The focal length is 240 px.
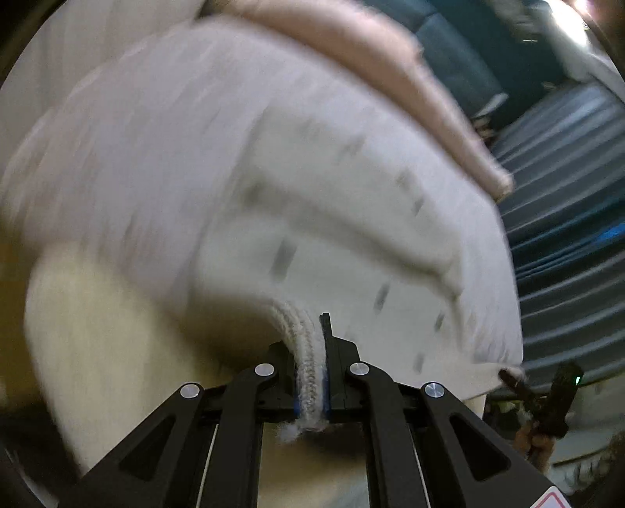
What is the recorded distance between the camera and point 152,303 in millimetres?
200

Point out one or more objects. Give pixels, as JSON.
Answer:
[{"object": "white knit garment", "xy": [297, 218]}]

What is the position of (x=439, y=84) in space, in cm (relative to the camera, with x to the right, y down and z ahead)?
(97.2, -136.8, 128.8)

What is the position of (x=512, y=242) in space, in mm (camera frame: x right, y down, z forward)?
(1466, -140, 1321)

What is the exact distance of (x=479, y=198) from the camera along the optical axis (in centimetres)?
99.0

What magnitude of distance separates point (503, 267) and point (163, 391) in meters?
1.249

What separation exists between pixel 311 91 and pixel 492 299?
32.74 inches

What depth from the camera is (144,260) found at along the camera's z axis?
206 mm

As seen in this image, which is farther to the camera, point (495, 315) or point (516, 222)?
point (516, 222)

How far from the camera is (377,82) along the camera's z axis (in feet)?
2.302

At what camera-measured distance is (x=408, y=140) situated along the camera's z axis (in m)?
0.682

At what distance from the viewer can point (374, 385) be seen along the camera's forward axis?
0.073 m

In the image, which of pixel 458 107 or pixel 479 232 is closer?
pixel 479 232

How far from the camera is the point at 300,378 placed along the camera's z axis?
0.082 m

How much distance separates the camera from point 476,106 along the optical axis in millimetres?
1366

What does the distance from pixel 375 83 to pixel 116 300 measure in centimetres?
98.5

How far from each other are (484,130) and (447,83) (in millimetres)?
617

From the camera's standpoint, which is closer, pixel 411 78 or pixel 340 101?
pixel 340 101
